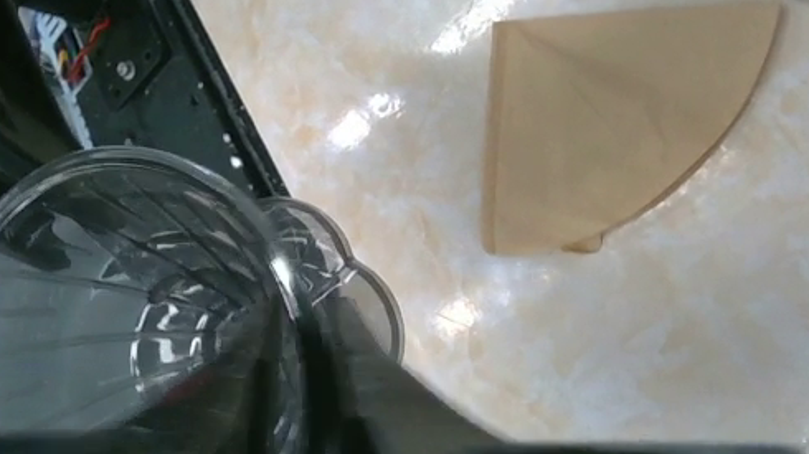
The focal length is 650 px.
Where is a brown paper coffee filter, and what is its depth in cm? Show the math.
Pixel: (610, 106)
Edge pixels: (623, 11), (638, 214)
Apparent span = sqrt((638 - 623)^2 + (214 - 11)^2) = 204 px
Real span: about 9.0 cm
Distance from the camera = focal length * real span / apparent span = 650 * 9.0 / 204 = 28.7 cm
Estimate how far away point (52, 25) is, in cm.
53.5
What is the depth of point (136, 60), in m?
0.47
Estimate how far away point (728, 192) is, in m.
0.26
